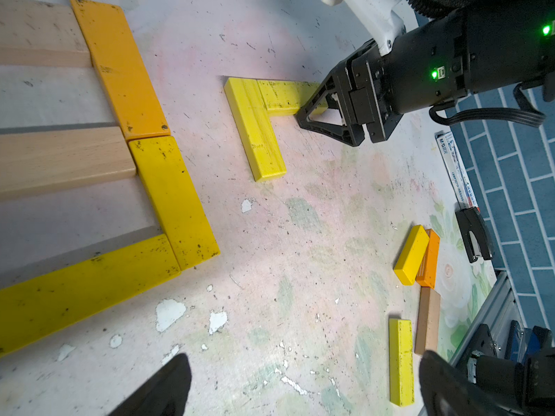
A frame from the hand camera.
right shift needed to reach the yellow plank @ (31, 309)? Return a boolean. false
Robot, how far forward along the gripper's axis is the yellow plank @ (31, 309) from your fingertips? Around 0.027 m to go.
